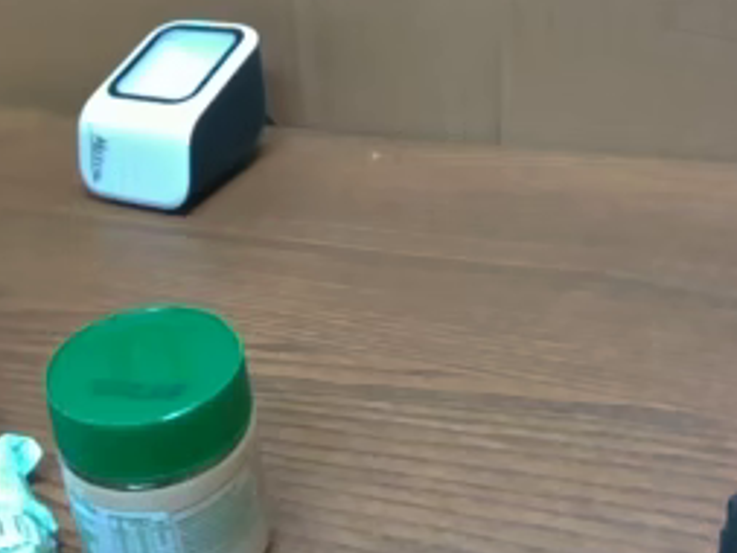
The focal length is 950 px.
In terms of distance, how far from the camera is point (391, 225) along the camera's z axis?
0.56m

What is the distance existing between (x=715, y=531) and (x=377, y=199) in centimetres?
29.7

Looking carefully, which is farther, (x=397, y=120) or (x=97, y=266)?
(x=397, y=120)

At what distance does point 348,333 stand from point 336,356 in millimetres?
20

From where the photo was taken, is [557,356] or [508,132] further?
[508,132]

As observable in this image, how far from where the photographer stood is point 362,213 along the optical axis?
1.876 feet

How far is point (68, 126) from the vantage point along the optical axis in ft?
2.41

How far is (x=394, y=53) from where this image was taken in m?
0.65

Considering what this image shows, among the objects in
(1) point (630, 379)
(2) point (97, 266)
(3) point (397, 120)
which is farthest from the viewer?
(3) point (397, 120)

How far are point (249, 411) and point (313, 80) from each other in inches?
16.14

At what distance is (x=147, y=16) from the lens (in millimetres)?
702

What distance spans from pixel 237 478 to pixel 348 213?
283mm

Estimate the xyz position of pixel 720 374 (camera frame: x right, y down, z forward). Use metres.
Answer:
(0.149, 0.040, 0.427)

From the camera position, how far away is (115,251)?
549 mm

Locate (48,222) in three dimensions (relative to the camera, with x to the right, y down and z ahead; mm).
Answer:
(-206, -34, 589)

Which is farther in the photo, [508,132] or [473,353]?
[508,132]

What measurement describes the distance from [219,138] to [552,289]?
0.23 m

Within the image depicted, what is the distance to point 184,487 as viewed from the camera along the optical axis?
29.7 cm

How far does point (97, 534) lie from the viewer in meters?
0.31

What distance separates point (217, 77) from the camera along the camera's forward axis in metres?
0.59

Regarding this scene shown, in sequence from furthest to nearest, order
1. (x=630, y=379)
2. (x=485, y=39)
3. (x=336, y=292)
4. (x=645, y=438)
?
(x=485, y=39)
(x=336, y=292)
(x=630, y=379)
(x=645, y=438)

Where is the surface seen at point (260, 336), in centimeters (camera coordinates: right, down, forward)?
(-5.4, 2.9, 46.6)

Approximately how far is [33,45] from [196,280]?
366 millimetres
